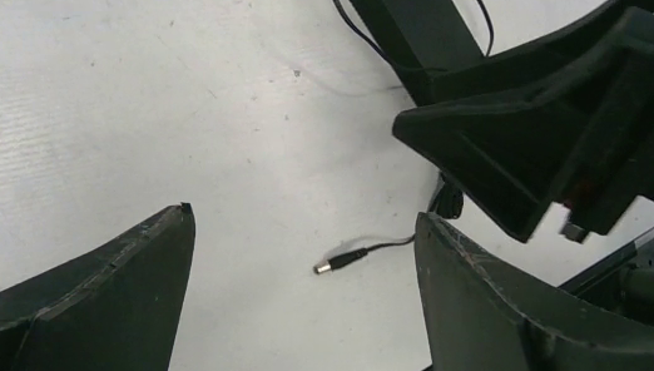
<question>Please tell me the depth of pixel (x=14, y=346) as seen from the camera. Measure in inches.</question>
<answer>2.6</answer>
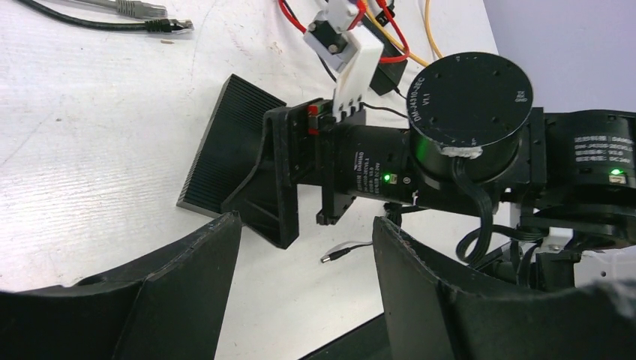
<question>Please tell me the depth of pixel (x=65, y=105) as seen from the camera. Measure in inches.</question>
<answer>10.5</answer>
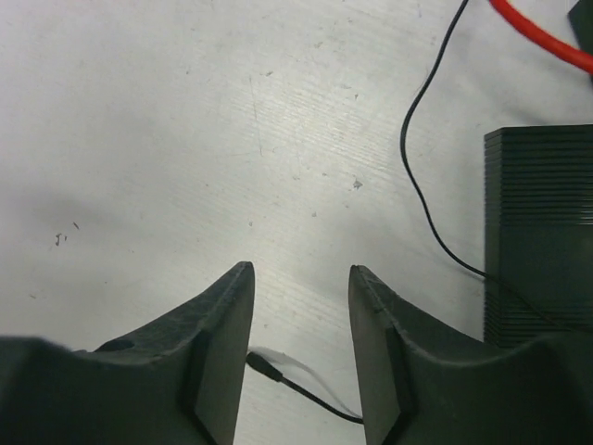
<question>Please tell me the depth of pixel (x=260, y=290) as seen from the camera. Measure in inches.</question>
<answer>9.9</answer>
